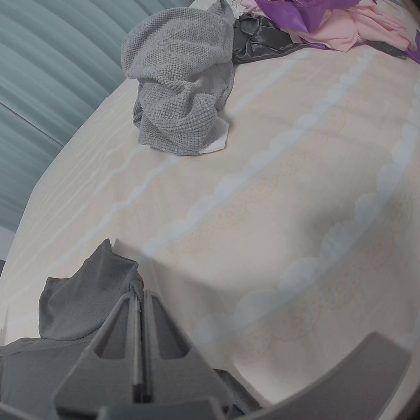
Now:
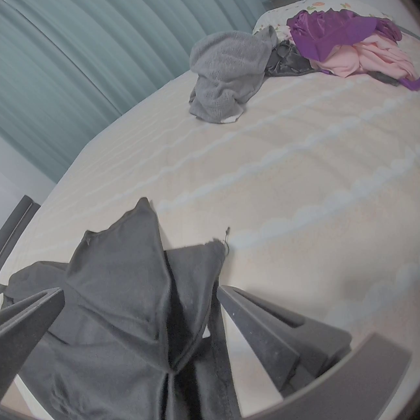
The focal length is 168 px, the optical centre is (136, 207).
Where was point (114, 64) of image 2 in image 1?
[44, 93]
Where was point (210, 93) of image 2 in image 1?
[173, 106]
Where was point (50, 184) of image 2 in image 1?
[9, 235]
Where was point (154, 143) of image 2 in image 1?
[99, 195]
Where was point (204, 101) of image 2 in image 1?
[164, 122]
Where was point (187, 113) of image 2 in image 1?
[138, 140]
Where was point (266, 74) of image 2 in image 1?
[234, 61]
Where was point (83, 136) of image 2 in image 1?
[29, 178]
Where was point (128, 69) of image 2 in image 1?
[59, 95]
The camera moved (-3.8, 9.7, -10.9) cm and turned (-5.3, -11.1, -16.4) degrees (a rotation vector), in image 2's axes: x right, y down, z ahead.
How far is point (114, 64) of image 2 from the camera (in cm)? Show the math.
Match in image 1: (44, 93)
Lens distortion: too large to triangulate
Depth ~ 114.5 cm
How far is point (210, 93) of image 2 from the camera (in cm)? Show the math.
Match in image 1: (173, 106)
Lens distortion: too large to triangulate
Depth ~ 22.1 cm
